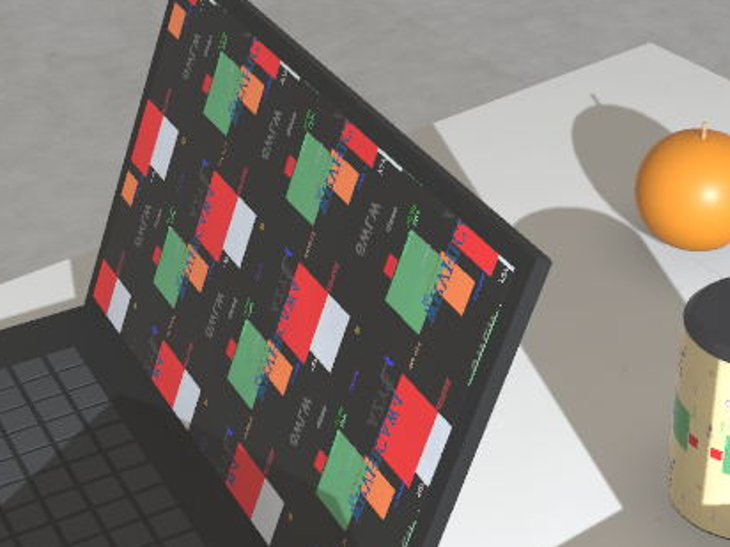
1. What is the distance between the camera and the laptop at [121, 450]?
The depth is 78.8cm.
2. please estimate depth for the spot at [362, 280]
Roughly 66.4cm from the viewpoint.
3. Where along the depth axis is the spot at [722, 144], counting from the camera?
91.4cm or so.
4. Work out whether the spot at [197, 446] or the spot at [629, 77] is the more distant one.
My answer is the spot at [629, 77].
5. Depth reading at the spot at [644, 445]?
79.5cm or so.
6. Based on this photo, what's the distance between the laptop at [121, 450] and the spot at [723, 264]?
Looks like 37.9cm.
